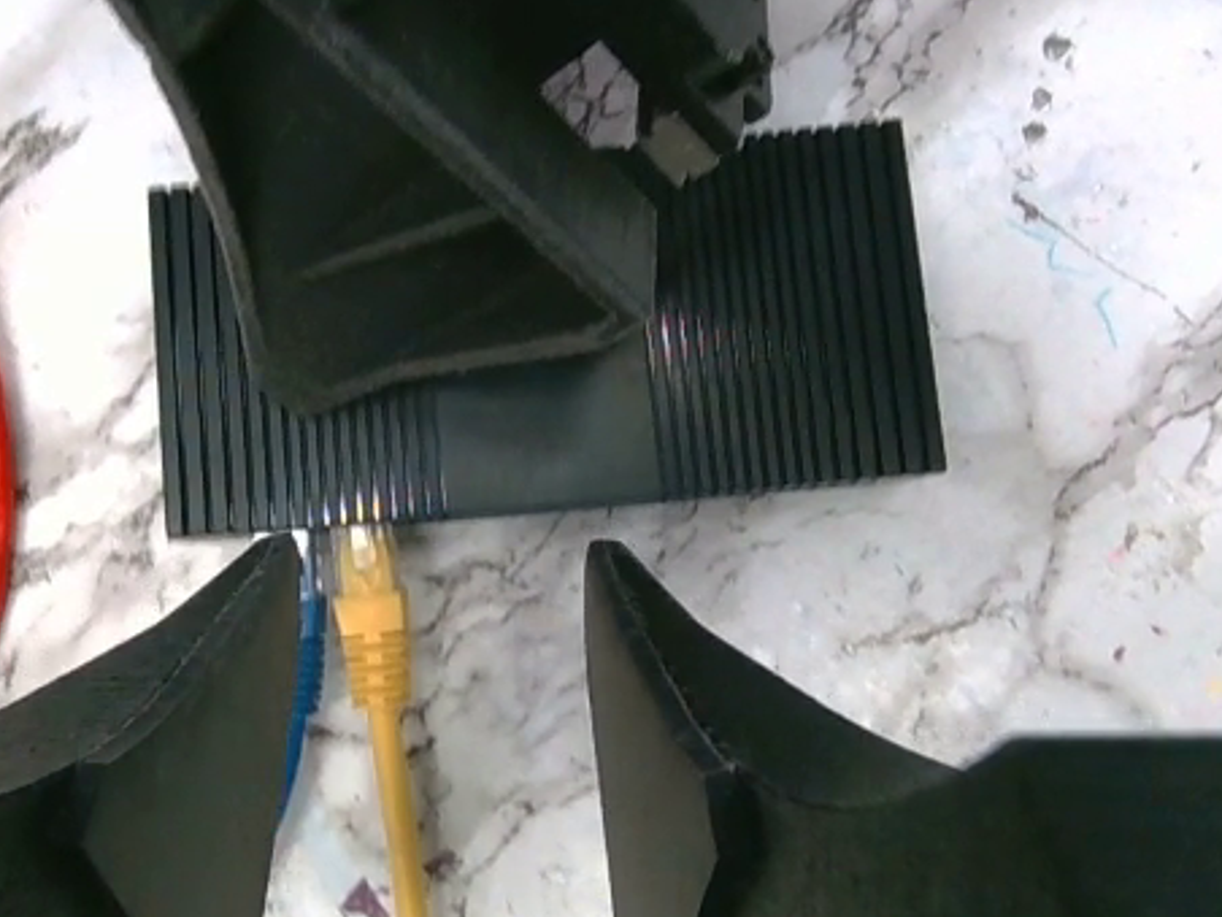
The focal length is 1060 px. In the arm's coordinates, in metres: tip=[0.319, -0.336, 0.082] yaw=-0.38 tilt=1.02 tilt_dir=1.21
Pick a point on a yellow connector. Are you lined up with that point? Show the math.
Yellow connector: pixel (369, 604)
Where the gripper would land if it went straight down: (463, 570)
Error right in the picture ≈ -0.018 m
Error up in the picture ≈ -0.007 m
Picture right, in the arm's axes = (cos(yaw), sin(yaw)) = (cos(-0.38), sin(-0.38)) = (0.929, -0.371)
Picture up, in the arm's axes = (-sin(yaw), cos(yaw)) = (0.371, 0.929)
Move = error right × picture right + error up × picture up = -0.018 × (0.929, -0.371) + (-0.007) × (0.371, 0.929) = (-0.019, 0.000) m
Goal = tip + move = (0.319, -0.336) + (-0.019, 0.000) = (0.300, -0.336) m
Length of the move = √((-0.019)² + 0.000²) = 0.019 m
Lined up (within 0.02 m)? 0.019 < 0.02, so yes
